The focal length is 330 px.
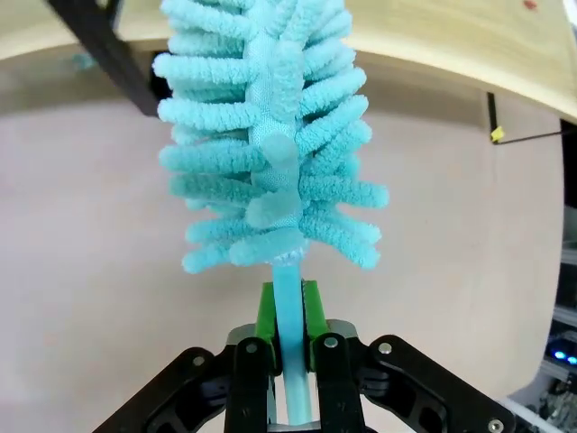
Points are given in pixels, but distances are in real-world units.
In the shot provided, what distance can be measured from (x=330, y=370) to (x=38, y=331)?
13.77 inches

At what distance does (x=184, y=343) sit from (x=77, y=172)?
20.2 cm

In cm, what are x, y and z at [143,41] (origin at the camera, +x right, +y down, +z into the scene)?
(-7.6, -9.3, 14.1)

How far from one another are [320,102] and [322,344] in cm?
7.7

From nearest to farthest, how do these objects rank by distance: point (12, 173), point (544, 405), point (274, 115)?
1. point (274, 115)
2. point (12, 173)
3. point (544, 405)

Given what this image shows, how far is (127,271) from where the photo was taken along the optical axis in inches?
11.42

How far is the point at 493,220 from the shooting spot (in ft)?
1.216

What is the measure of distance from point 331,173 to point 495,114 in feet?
1.284

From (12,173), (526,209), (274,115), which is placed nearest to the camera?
(274,115)

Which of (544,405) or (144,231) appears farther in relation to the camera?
(544,405)

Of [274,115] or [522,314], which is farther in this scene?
[522,314]

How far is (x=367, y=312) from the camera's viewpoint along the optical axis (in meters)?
0.343

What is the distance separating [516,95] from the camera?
0.187 meters

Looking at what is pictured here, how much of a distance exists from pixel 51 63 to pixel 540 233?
0.676 meters

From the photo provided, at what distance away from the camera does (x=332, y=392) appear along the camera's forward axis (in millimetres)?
84

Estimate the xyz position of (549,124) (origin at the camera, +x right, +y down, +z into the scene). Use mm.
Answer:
(413, -155, 387)

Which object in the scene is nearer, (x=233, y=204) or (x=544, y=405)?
(x=233, y=204)

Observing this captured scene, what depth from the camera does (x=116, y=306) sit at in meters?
0.290

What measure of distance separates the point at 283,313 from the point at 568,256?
160.9 cm

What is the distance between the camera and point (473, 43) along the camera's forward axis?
173 millimetres

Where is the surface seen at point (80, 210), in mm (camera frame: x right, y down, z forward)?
(-205, -10, 276)

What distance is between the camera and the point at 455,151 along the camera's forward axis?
353 mm

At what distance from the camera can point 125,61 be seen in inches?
6.21
